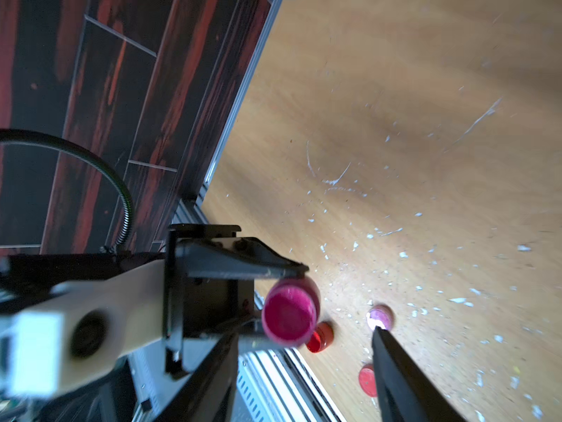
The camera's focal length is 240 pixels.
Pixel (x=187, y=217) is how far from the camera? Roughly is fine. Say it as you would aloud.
sixty-eight centimetres
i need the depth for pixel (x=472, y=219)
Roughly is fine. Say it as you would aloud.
twenty-five centimetres
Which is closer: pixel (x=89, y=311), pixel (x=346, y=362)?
pixel (x=89, y=311)
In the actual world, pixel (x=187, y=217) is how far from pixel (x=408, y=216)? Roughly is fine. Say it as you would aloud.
fifty-seven centimetres
